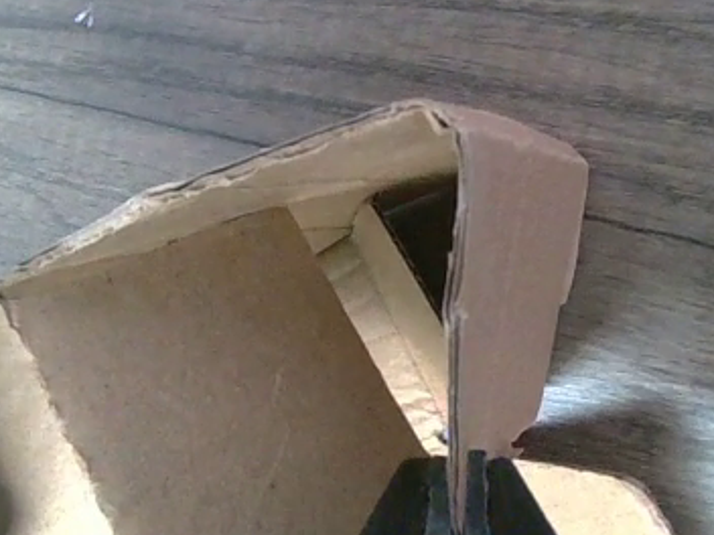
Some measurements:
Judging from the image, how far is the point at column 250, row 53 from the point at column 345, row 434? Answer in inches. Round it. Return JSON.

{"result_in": 4}

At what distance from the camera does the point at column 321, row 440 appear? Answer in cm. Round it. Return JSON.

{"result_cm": 10}

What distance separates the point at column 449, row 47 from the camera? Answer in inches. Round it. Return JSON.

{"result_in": 6}

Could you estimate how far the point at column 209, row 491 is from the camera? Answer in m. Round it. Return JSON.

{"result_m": 0.09}

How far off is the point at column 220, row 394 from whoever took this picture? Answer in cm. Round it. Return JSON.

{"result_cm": 10}

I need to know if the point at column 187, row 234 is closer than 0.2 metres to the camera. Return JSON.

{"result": true}

